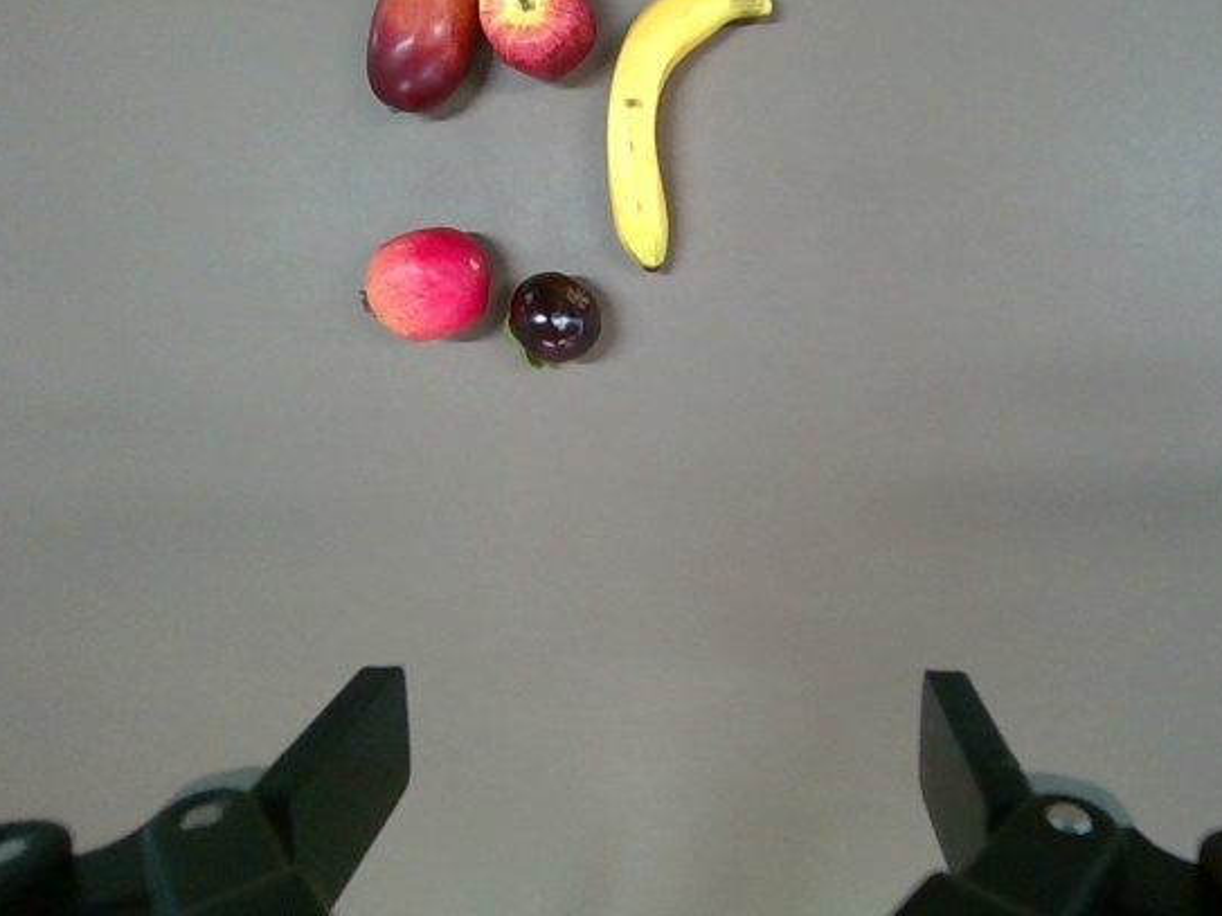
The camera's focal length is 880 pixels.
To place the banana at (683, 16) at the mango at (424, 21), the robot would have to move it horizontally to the left in the image.
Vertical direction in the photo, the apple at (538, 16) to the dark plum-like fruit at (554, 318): down.
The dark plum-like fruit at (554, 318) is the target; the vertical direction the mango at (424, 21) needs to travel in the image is down.
